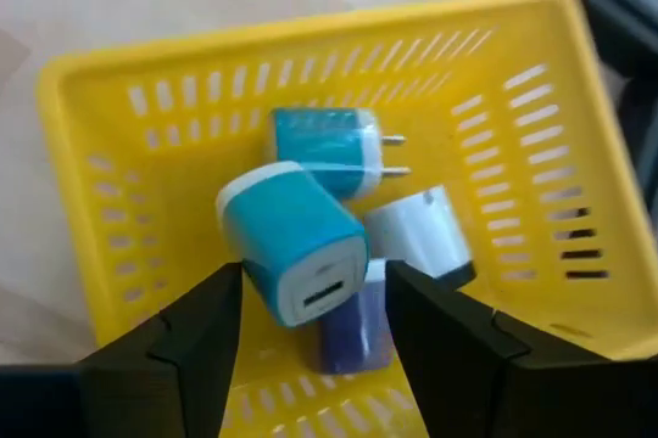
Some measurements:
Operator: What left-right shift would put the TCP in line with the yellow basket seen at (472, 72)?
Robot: 6.2 centimetres to the right, approximately.
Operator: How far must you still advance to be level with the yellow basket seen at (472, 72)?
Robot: 6.7 centimetres ahead.
